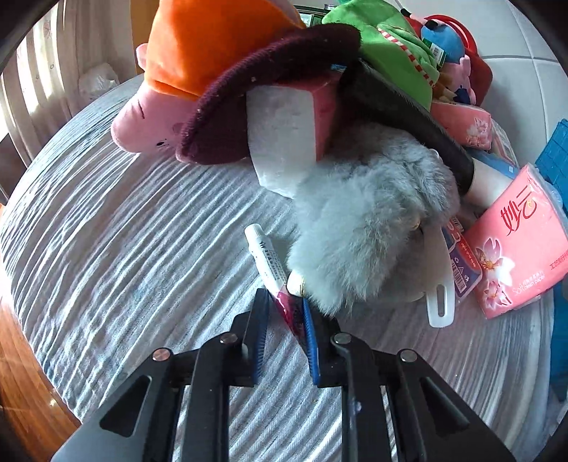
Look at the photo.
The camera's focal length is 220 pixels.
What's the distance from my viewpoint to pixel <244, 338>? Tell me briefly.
About 79 millimetres from the camera.
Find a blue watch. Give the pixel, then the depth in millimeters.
The camera can't see the blue watch from here.
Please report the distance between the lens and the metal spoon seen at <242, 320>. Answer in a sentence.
I can't find the metal spoon in this picture.
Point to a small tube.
<266, 262>
